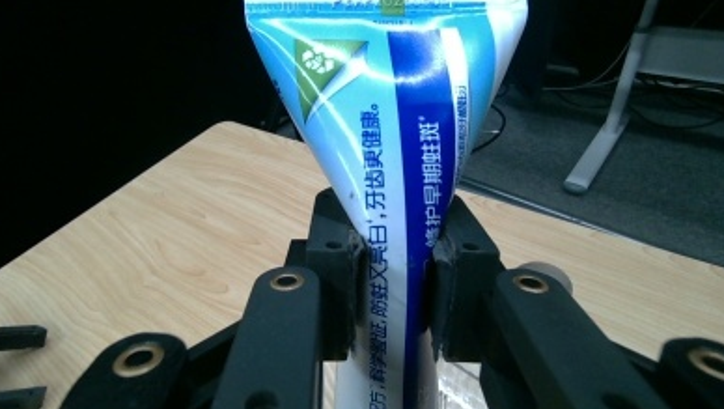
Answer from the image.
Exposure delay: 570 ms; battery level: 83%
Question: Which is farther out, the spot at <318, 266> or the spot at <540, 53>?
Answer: the spot at <540, 53>

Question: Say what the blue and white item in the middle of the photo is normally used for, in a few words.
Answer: cleaning teeth

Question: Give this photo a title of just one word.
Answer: Gripping

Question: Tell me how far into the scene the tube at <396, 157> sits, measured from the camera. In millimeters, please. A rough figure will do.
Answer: 79 mm

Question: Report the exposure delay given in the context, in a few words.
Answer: 570 ms

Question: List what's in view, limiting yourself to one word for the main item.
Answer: toothpaste

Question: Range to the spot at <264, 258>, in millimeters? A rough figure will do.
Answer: 431 mm

